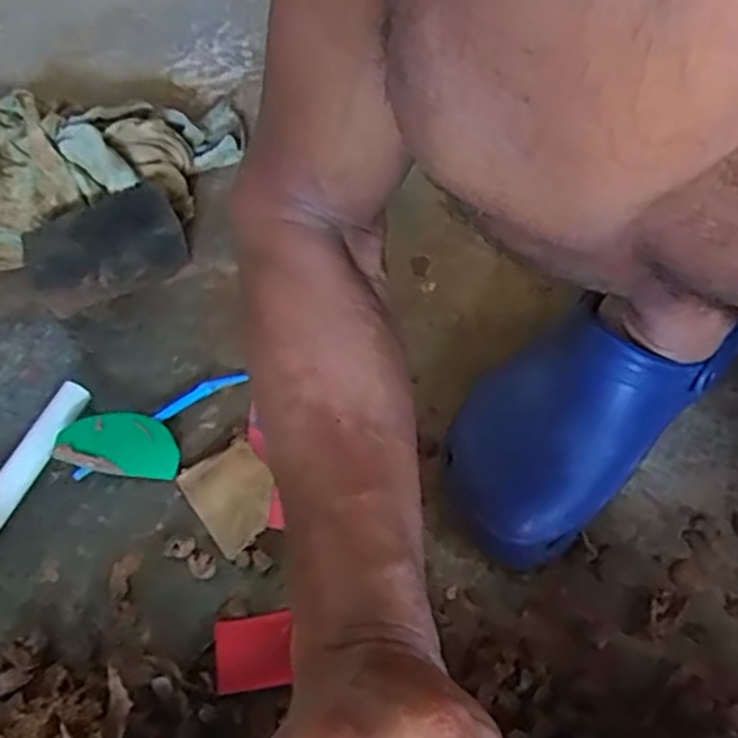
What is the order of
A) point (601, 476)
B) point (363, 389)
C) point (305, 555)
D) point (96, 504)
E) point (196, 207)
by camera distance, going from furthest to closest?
1. point (196, 207)
2. point (96, 504)
3. point (601, 476)
4. point (363, 389)
5. point (305, 555)

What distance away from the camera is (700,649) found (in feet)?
1.465

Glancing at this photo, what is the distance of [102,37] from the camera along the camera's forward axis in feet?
2.927

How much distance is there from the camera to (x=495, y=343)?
584mm

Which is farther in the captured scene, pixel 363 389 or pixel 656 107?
pixel 363 389

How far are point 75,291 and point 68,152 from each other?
0.138m

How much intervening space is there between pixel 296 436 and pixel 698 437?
319 millimetres

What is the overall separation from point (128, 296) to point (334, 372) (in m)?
0.349

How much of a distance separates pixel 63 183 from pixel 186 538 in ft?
1.101

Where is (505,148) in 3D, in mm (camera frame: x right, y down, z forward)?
(28, -46, 161)

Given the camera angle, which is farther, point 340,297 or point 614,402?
point 614,402

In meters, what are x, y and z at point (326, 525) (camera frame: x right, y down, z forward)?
(-0.017, 0.063, 0.317)

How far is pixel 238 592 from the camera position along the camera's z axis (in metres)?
0.482

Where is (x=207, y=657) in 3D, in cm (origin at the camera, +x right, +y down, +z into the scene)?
(-9.4, 16.7, 45.3)

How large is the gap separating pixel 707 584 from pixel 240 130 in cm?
55.2

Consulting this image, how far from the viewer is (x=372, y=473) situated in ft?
1.066

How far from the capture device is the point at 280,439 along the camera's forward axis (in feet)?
1.133

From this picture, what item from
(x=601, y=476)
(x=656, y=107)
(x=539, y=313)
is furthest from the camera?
(x=539, y=313)

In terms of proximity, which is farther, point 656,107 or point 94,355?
point 94,355

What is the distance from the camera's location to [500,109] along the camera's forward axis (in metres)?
0.155

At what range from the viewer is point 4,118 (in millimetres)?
689

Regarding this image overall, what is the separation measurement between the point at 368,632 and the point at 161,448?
298 mm

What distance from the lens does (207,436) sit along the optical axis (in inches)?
21.95
